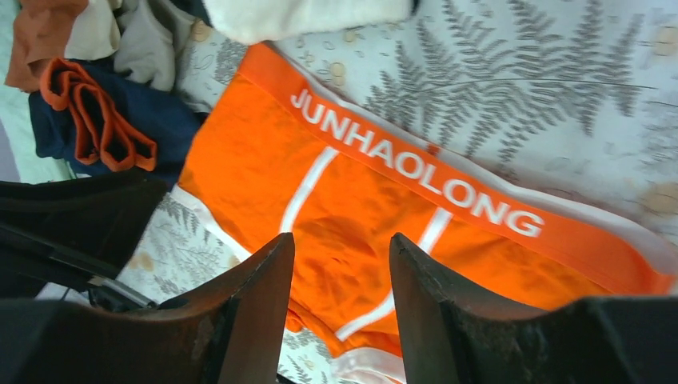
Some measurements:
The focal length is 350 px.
The distance from the gripper fingertips to the orange cloth at x=111, y=143 is what? [centimeters] Roughly is fine. Format: JSON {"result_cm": 28}
